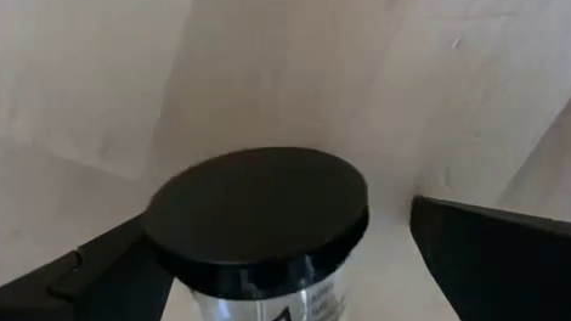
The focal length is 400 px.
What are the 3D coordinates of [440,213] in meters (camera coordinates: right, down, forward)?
(0.036, 0.012, 0.096)

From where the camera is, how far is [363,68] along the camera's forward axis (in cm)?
9.5

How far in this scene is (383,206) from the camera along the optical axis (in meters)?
0.11

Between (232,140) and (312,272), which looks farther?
(232,140)

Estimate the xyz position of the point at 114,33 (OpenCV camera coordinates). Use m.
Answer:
(-0.041, -0.030, 0.091)

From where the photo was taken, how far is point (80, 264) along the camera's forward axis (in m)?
0.07

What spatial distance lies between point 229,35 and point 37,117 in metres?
0.06

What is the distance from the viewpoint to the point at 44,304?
0.177 feet

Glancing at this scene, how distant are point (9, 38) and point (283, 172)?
2.92 inches

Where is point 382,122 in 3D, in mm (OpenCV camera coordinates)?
(24, -10, 100)

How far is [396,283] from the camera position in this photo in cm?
12.1

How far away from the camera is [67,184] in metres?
0.11

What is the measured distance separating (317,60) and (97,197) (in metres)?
0.07

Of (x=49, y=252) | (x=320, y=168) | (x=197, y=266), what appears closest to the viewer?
(x=197, y=266)

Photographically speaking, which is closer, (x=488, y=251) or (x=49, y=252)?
(x=488, y=251)

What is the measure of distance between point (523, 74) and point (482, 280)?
0.161ft

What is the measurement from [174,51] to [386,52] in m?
0.05

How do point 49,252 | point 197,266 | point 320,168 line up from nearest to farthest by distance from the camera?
1. point 197,266
2. point 320,168
3. point 49,252

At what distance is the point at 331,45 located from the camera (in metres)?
0.09

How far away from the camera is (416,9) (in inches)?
3.52

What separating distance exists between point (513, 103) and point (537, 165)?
1.9 cm

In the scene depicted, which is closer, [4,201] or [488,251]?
[488,251]

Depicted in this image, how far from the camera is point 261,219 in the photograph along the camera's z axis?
81 millimetres
